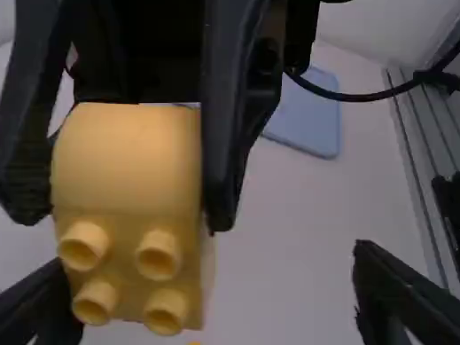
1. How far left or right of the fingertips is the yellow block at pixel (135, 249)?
That's 18 millimetres to the left.
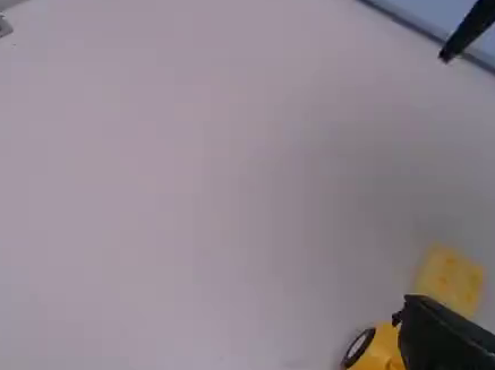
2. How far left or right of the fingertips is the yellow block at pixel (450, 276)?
That's 169 millimetres to the right.
